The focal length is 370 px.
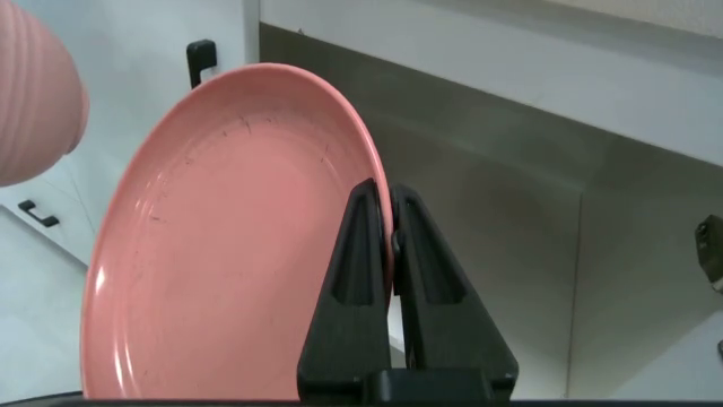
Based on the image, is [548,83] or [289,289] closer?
[289,289]

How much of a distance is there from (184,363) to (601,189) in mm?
618

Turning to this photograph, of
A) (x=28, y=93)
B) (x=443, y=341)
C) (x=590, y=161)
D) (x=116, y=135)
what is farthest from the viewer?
(x=590, y=161)

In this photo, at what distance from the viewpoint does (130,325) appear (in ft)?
0.568

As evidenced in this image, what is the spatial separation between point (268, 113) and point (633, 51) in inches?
6.57

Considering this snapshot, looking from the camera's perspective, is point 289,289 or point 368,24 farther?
point 368,24

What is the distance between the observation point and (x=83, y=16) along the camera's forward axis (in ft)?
1.184

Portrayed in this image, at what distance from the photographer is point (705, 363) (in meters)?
0.213

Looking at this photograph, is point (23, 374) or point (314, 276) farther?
point (23, 374)

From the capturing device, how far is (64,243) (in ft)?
2.800

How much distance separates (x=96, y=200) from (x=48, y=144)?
0.411 meters

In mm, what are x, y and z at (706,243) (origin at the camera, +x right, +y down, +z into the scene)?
(236, 27, 243)

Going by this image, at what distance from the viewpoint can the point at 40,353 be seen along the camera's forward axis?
728 millimetres

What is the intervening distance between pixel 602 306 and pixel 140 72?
1.729 ft

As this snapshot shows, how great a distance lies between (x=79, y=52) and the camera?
15.71 inches

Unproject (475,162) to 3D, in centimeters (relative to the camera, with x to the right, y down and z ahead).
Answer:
(21.7, -7.6, 67.1)

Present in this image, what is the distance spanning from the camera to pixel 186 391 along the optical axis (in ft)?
0.500

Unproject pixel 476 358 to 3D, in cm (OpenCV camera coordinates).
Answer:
(2.2, 2.9, 6.7)

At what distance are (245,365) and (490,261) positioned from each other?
420 millimetres

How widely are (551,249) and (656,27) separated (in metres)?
0.428

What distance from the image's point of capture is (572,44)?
0.173 metres

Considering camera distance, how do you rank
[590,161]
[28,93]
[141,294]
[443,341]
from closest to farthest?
[443,341]
[141,294]
[28,93]
[590,161]

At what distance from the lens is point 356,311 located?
0.076 meters
